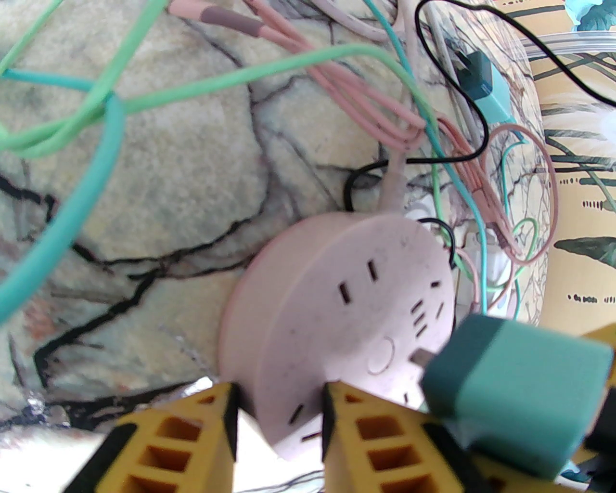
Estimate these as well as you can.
Operator: Distance the end effector must still advance to come level with the socket at x=337, y=298?
Robot: 0.9 cm
Operator: Which way should I jog the tool to line it up with the socket at x=337, y=298, left or right?
Robot: right
Operator: left or right of the gripper, the plug at x=514, y=385?
Robot: right
Operator: What is the up/down distance the TCP must travel in the tool frame to align with the socket at x=337, y=298?
Robot: up 2.7 cm
